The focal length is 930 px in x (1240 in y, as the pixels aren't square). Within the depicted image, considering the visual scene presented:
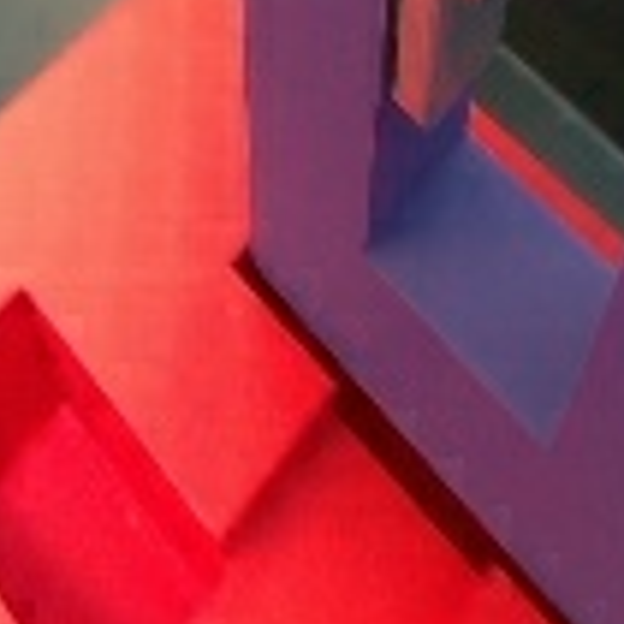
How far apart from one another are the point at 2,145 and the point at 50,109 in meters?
0.013

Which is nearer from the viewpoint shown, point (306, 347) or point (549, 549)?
point (549, 549)

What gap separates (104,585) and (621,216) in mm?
163

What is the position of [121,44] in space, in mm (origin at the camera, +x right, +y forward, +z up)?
(-47, 227, 50)

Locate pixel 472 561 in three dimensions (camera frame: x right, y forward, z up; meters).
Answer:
(0.033, 0.193, -0.037)

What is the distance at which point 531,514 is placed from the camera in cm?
16.8

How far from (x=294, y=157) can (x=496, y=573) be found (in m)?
0.070

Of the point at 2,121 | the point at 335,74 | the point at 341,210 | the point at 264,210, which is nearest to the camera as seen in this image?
the point at 335,74

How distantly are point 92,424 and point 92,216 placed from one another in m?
0.041

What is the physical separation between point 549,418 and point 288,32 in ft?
0.214

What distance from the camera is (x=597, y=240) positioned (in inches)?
8.13

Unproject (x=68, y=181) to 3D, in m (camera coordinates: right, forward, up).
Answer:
(-0.056, 0.212, 0.023)

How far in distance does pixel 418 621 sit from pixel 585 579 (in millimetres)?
37

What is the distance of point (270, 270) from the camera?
19.7cm

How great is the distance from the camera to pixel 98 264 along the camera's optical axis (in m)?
0.204

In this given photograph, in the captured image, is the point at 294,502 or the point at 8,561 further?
the point at 8,561

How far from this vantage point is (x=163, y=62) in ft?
0.739

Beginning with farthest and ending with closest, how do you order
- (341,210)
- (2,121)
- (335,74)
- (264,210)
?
1. (2,121)
2. (264,210)
3. (341,210)
4. (335,74)

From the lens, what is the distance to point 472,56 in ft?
0.461

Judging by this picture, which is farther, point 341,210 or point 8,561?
point 8,561

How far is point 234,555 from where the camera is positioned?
0.628 ft

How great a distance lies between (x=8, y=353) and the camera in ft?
0.694

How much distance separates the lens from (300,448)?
0.639 feet
